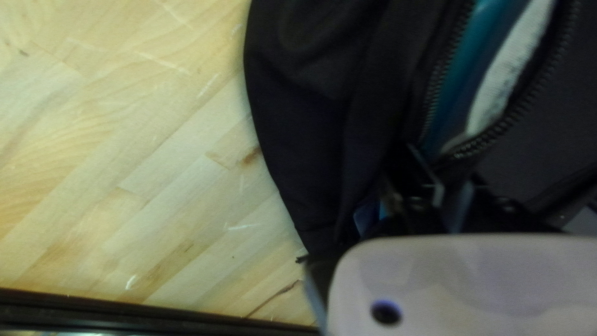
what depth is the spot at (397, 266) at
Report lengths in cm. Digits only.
7.3
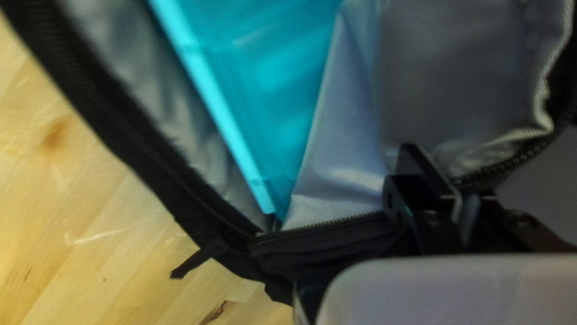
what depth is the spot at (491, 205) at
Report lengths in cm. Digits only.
12.0
